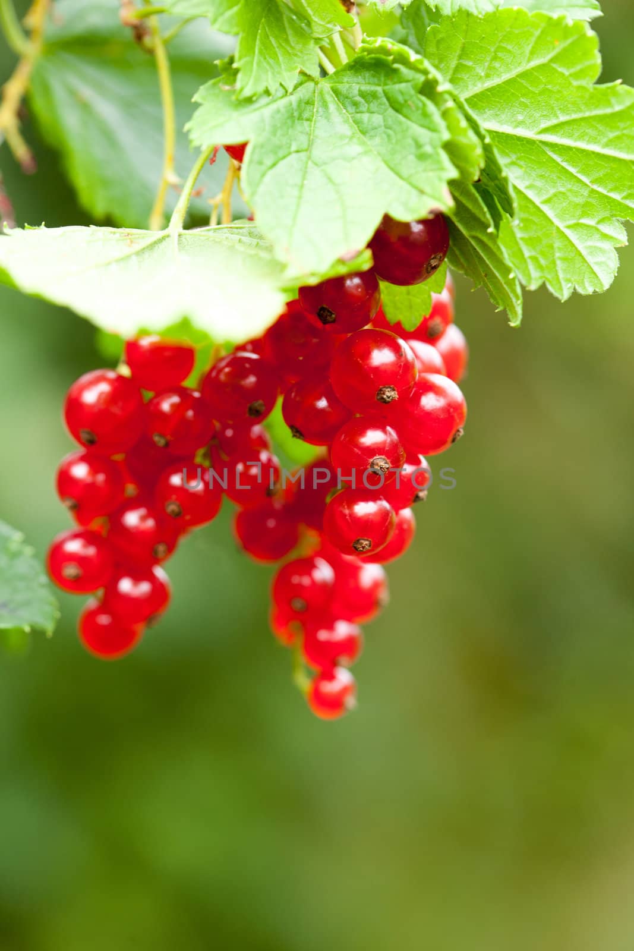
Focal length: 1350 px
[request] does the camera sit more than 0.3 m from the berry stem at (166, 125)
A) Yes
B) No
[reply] B
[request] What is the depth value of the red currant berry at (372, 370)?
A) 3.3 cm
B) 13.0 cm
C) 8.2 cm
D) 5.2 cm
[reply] B
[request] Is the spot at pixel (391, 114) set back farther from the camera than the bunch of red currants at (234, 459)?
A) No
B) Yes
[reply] A
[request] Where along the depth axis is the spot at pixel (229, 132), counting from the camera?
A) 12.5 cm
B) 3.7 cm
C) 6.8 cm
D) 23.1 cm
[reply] A
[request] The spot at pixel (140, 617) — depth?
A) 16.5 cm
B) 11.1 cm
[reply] A
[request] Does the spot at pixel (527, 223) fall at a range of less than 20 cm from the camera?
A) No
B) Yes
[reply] B
